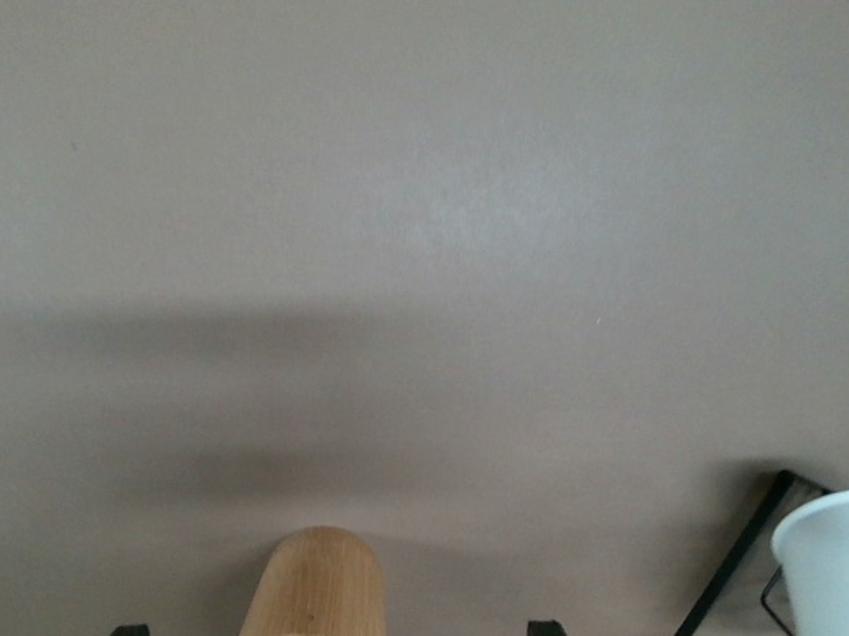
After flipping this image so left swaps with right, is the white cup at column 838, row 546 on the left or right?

left

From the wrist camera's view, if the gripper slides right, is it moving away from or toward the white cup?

toward

